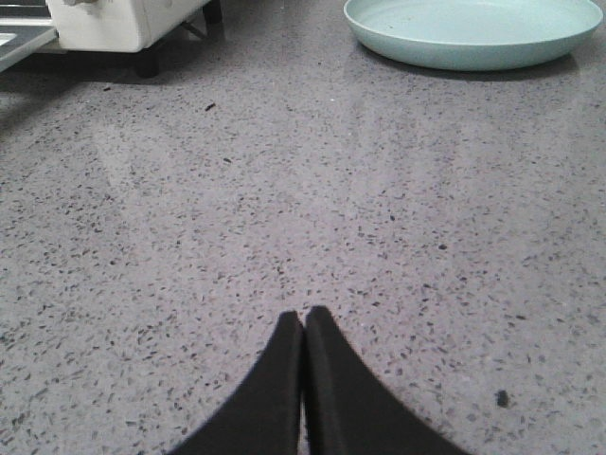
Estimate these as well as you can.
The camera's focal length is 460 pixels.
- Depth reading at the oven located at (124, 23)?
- ~31.9 centimeters
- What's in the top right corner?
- It's a pale mint-green round plate or shallow dish, partly cut off by the top edge.
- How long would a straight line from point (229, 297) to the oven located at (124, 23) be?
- ~23.3 centimeters
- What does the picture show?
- It shows a mostly bare speckled countertop with a pale green dish and part of a white appliance at the far side, seen from just behind a dark gripper.
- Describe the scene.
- A speckled grey countertop fills most of the view. A pale green round dish sits at the top right, and part of a white appliance with dark feet, which looks like a toaster oven, is at the top left. The dark tips of the gripper poke in at the bottom centre, and the counter between them and the other items is clear.
